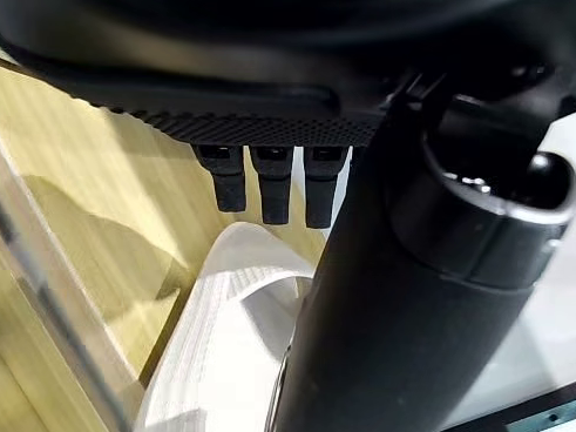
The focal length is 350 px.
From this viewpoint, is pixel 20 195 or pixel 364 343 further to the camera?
pixel 20 195

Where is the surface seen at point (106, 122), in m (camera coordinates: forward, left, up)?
(0.213, 0.106, 0.054)

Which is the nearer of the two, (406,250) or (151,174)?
(406,250)

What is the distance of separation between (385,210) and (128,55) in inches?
1.81

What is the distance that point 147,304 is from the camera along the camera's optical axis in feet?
0.60

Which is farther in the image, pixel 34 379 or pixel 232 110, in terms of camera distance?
pixel 34 379

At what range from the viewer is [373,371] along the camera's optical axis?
0.219ft

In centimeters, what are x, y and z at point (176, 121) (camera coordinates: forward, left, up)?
(7.8, 2.4, 2.0)

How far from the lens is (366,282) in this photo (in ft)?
0.20

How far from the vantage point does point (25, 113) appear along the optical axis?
0.589 ft

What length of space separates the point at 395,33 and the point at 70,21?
0.04 m

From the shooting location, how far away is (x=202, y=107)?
6.3 centimetres

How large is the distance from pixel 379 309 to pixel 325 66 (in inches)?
1.59

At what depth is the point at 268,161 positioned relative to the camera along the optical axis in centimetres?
13.9

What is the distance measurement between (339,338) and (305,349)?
0.01m

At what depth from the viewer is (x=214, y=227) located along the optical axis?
0.795ft

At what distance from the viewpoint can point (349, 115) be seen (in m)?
0.06

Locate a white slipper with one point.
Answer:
(210, 372)
